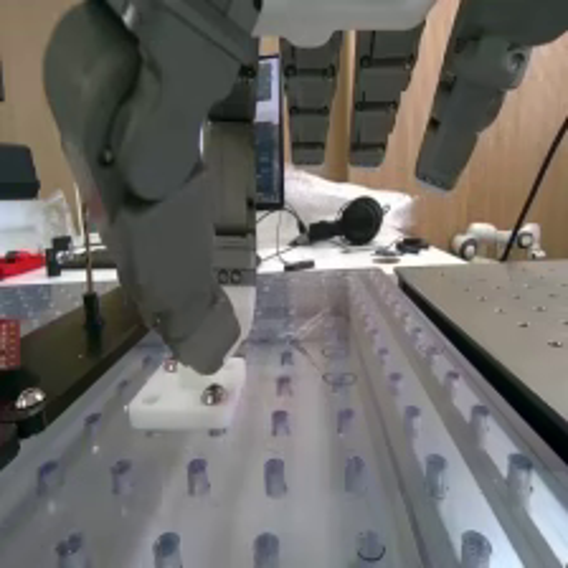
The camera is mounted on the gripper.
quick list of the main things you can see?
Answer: Grey robot fingers, clear board with holes, small white block with screws, black headphones, screen, cables, scissors-like wire piece, grey metal plate with holes
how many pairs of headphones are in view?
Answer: One pair
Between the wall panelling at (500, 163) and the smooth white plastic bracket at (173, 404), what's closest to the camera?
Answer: The smooth white plastic bracket
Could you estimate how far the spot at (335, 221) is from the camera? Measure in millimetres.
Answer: ~1039 mm
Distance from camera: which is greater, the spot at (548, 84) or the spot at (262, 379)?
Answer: The spot at (548, 84)
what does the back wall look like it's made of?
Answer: It looks like wood, or a wood-effect panel.
